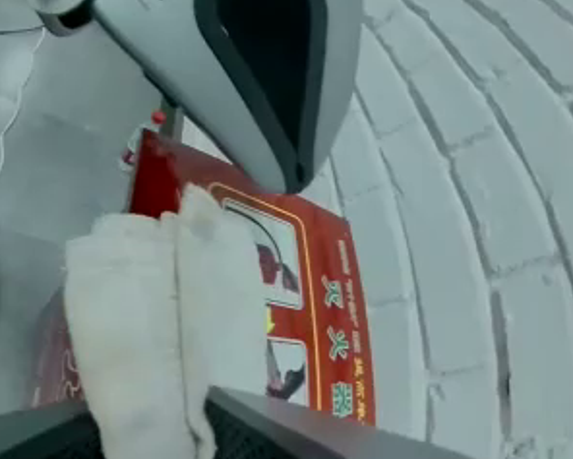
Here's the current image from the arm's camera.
camera range to the spot at pixel <399, 415> (cm)	24.1
the box at pixel <306, 268> depth (cm)	20.4
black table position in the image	no black table visible
